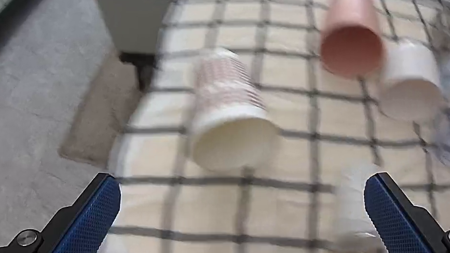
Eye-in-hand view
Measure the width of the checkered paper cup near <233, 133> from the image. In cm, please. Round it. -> ~5 centimeters
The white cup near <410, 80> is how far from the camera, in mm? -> ~239 millimeters
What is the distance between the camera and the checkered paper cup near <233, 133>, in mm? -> ~219 millimeters
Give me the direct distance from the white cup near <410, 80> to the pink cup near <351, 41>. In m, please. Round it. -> ~0.08 meters
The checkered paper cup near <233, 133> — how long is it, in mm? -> ~104 millimeters
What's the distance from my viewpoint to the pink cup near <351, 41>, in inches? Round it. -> ~12 inches
